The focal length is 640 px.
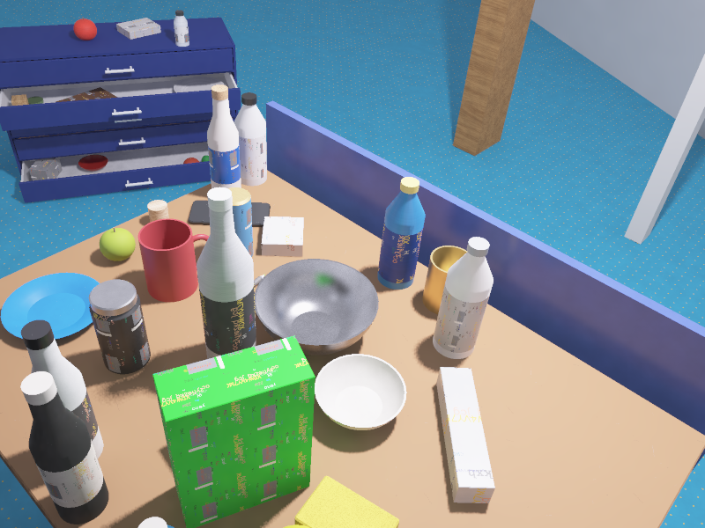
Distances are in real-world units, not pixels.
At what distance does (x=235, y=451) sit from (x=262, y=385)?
0.321ft

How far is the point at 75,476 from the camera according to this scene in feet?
2.331

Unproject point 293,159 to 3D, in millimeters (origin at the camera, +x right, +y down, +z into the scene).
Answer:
(-130, -228, 1389)

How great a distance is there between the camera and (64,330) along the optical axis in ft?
3.248

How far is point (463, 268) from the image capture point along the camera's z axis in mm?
919

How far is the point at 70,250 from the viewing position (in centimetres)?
114.8

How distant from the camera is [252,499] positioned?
31.06 inches

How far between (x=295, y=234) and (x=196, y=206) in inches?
8.95

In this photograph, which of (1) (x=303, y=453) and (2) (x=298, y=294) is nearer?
(1) (x=303, y=453)

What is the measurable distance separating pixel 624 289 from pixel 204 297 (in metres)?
0.632

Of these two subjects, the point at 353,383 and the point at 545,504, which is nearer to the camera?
the point at 545,504

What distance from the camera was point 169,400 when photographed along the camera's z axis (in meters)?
0.647

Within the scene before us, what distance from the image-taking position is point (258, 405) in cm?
67.4

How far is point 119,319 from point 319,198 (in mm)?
614

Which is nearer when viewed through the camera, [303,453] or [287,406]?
[287,406]

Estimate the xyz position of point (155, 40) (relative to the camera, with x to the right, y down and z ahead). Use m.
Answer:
(-0.773, -0.881, 2.500)

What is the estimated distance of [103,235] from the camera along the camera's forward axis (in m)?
1.108

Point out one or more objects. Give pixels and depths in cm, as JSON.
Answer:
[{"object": "bottle", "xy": [226, 282], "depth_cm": 84.1}, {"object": "mug", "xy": [172, 264], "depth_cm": 101.5}]
